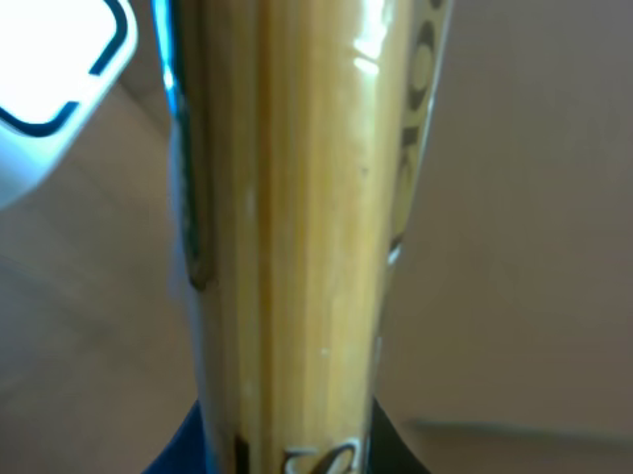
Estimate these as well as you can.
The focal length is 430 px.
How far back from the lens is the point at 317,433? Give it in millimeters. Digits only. 62
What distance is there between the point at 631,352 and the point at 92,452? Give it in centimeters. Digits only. 49.2
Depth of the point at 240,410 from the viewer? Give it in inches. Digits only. 2.4
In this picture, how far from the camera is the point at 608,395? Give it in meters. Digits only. 0.520
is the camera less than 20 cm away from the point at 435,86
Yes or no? no
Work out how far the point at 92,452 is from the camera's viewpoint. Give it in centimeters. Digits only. 24.7
